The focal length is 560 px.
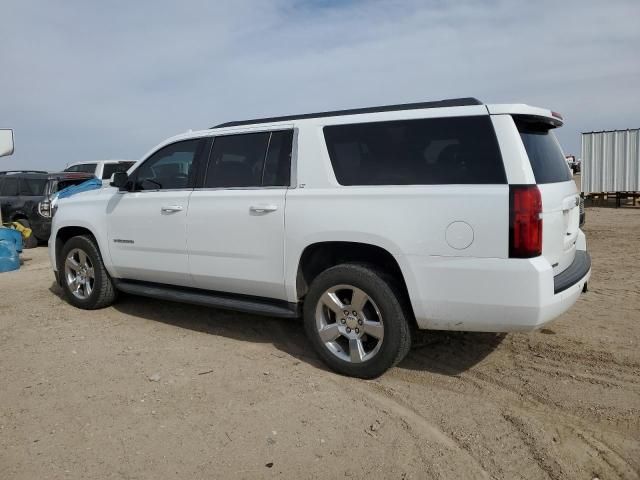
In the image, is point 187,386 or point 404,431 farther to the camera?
point 187,386

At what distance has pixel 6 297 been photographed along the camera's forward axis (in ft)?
23.3

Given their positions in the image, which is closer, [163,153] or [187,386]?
[187,386]

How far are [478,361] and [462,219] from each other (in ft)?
4.79

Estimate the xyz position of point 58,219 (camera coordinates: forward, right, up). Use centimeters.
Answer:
(631, -293, 23)

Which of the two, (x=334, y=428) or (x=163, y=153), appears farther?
(x=163, y=153)

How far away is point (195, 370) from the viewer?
4.39 metres

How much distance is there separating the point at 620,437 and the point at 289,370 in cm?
226

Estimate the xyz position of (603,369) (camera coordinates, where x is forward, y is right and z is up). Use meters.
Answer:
(4.25, 2.14, -0.98)

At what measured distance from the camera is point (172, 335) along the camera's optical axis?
5316mm

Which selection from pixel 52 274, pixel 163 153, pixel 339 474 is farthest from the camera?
pixel 52 274

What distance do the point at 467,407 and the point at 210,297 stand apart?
2.41 metres

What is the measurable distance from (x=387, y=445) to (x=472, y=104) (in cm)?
225

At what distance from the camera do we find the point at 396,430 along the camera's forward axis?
338 centimetres

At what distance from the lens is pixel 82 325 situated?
223 inches

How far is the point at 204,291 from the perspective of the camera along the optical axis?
16.8 feet

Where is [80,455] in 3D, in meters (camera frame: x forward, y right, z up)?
(3.12, -1.33, -1.19)

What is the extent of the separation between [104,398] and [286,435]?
1389 mm

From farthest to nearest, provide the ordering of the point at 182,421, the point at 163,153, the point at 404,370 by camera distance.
the point at 163,153
the point at 404,370
the point at 182,421

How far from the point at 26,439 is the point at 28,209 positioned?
34.1 ft

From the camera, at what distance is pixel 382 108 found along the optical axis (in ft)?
13.8

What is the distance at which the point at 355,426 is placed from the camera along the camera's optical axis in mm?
3438

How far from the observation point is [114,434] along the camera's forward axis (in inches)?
132
